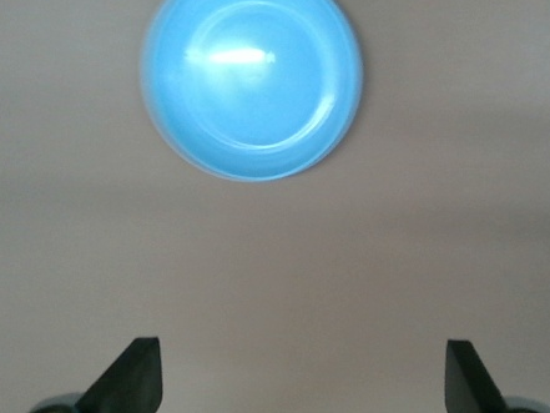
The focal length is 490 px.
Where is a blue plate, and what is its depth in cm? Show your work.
Location: (252, 70)
Endpoints: (141, 71), (362, 71)
Apparent size = 362 − 141 = 221 px
Real size ≈ 20.6 cm
Depth = focal length × real size / apparent size = 490 × 20.6 / 221 = 45.7 cm
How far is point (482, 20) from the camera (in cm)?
45.6
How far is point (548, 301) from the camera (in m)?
0.518
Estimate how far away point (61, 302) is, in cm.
53.2
